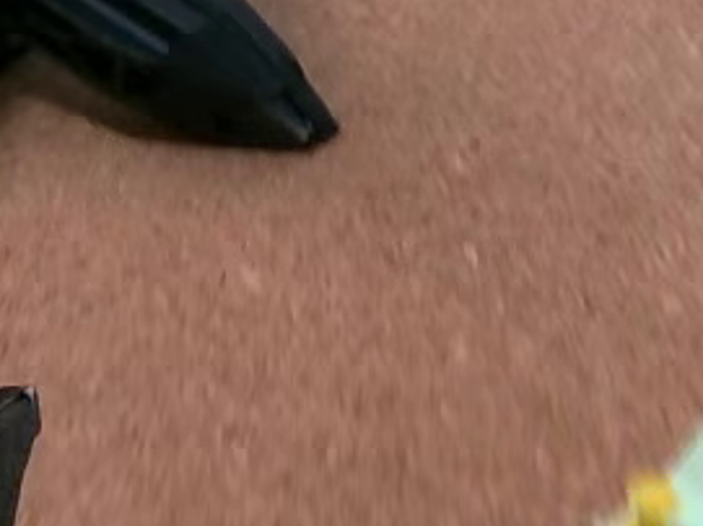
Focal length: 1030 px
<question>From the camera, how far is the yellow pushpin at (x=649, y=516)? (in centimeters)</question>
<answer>14.7 cm</answer>
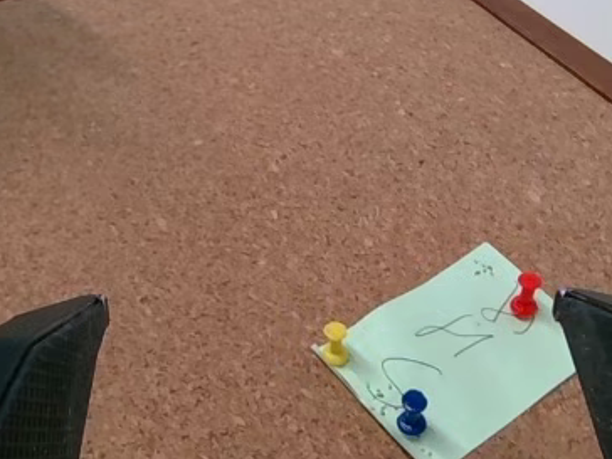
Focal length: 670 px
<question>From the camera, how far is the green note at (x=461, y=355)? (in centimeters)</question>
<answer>19.5 cm</answer>
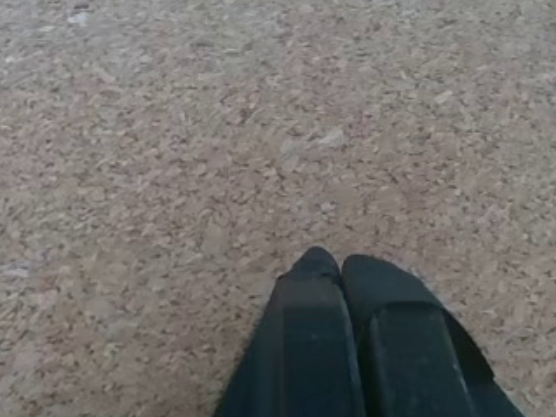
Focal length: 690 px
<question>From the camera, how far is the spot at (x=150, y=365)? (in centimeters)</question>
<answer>9.7 cm</answer>
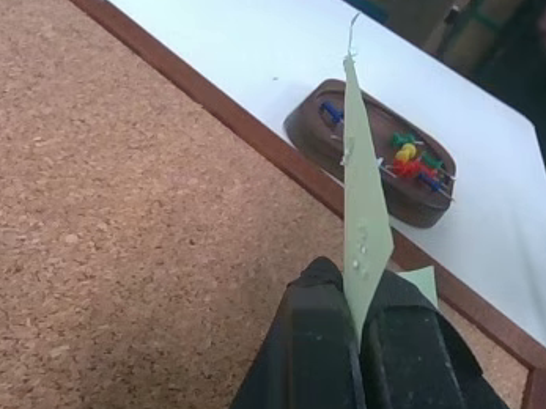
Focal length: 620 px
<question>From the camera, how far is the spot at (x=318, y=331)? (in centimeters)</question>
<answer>6.9 cm</answer>
